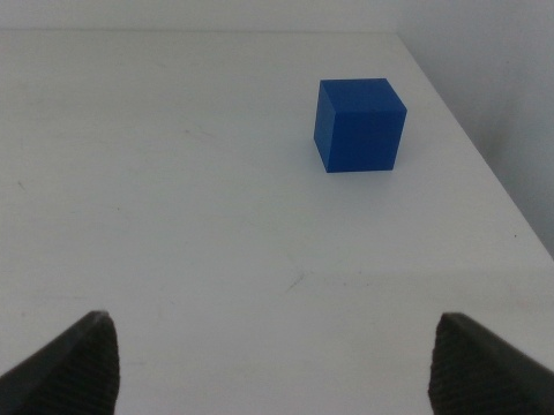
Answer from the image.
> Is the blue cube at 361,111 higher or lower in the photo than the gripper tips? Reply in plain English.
In the photo, the blue cube at 361,111 appears higher than the gripper tips.
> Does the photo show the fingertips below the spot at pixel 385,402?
No.
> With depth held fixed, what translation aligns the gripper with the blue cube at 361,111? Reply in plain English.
Needs 69 millimeters to the right and 13 millimeters up to point at the blue cube at 361,111.
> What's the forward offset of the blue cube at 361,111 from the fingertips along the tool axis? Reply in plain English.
I'd say 254 millimeters.
